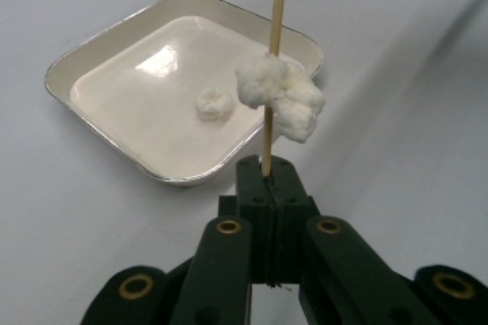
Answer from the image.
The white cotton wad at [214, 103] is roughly 2.3 centimeters across.
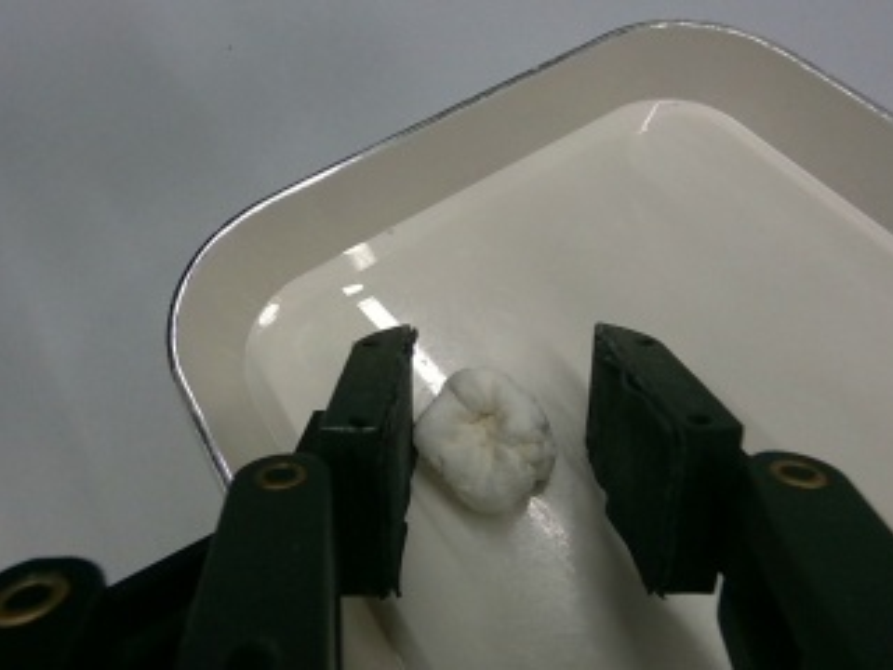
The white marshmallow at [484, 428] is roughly 2.2 centimeters across.
